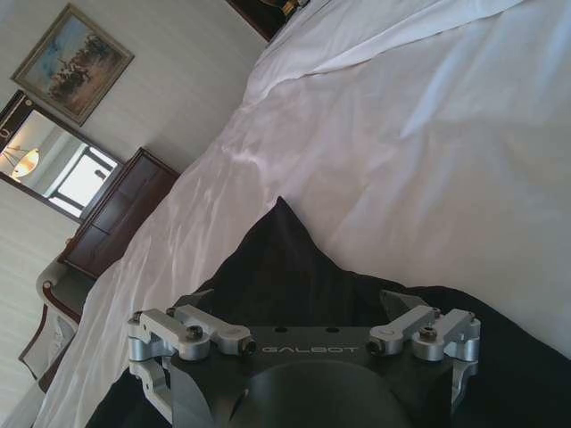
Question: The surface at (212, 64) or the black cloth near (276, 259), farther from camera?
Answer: The surface at (212, 64).

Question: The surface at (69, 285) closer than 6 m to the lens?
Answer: Yes.

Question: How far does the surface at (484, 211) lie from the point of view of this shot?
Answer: 0.22 m.

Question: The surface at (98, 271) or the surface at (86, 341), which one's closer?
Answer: The surface at (86, 341).

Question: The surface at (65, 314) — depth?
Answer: 2.62 m.

